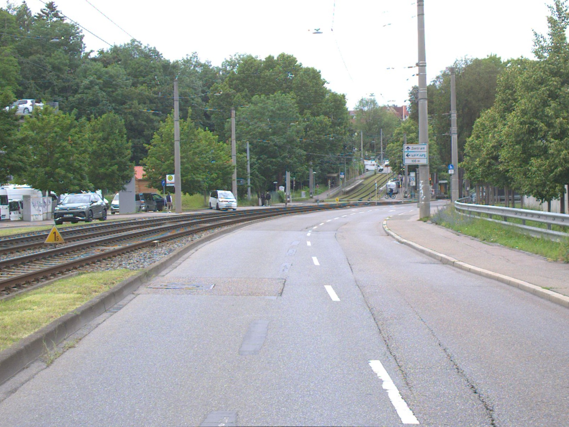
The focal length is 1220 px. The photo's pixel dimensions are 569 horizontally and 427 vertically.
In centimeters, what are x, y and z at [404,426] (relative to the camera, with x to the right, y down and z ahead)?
(81, 142, 821)

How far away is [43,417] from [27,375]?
184 centimetres

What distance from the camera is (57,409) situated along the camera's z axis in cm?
866

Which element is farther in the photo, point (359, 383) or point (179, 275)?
point (179, 275)

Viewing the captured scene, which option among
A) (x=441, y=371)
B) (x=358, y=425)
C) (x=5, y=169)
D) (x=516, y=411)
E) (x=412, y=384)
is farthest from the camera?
(x=5, y=169)

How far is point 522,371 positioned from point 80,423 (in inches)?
172

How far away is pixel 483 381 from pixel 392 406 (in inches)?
66.5

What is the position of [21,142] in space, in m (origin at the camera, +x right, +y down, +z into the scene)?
(-15.41, -4.13, 71.40)

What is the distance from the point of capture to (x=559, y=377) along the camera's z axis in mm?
10493

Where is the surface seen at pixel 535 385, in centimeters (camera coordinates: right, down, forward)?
(206, 140, 1003)

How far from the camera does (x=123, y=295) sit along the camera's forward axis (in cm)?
1630

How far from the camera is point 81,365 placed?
10779 mm

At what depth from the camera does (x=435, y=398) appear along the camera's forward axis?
9.33 meters

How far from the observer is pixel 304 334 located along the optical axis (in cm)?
1331

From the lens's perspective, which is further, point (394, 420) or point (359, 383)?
point (359, 383)

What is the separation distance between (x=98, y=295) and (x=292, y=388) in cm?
681

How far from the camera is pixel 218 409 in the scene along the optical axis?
8.78m

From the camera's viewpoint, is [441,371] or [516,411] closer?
[516,411]

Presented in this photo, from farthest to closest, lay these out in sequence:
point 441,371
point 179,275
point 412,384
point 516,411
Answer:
point 179,275 > point 441,371 > point 412,384 > point 516,411

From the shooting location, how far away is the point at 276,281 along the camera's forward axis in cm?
2067

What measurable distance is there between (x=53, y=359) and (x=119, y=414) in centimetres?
268

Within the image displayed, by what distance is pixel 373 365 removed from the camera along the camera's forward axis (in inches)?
437

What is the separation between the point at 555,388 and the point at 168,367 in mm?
3357
